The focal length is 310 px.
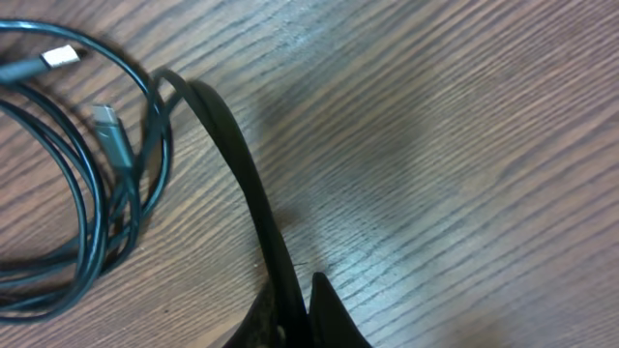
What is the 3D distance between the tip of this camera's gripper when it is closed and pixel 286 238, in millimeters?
79

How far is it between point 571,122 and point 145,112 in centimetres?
21.0

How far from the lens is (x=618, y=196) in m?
0.17

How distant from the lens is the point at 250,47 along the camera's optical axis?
0.14 metres

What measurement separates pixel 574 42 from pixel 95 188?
0.789 feet

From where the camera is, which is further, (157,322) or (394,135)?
(157,322)

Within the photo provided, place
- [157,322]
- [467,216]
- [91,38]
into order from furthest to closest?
[157,322] → [467,216] → [91,38]

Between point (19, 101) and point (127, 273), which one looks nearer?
point (19, 101)

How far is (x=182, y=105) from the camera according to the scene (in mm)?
152

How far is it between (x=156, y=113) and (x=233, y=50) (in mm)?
49

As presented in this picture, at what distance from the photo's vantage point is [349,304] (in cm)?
18.6

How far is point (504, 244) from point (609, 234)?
0.06m

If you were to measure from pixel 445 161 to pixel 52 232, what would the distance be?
0.710 ft

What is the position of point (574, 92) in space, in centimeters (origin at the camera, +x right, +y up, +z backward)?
(12.9, 3.9, -14.9)

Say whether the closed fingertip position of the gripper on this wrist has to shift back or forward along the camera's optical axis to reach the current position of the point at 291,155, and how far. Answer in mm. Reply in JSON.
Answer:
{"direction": "forward", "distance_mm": 65}

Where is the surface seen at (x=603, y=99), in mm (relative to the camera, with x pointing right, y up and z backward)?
(143, 36, -150)

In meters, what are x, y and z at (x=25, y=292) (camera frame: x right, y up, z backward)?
(-0.167, -0.071, -0.185)

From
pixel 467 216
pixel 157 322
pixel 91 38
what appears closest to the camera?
pixel 91 38

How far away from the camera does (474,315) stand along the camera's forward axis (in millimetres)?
188

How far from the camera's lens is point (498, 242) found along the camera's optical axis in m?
0.17

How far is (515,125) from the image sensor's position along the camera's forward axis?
0.506 feet

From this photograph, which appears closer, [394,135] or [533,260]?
[394,135]

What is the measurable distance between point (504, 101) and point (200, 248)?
0.575ft

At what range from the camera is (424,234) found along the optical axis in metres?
0.17

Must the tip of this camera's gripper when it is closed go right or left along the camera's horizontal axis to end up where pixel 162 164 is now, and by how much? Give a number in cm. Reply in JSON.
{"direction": "left", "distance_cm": 7.3}

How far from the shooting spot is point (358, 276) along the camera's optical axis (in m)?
0.18

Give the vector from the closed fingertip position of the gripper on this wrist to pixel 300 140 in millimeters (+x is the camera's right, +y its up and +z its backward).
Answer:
(-3, 51, -62)
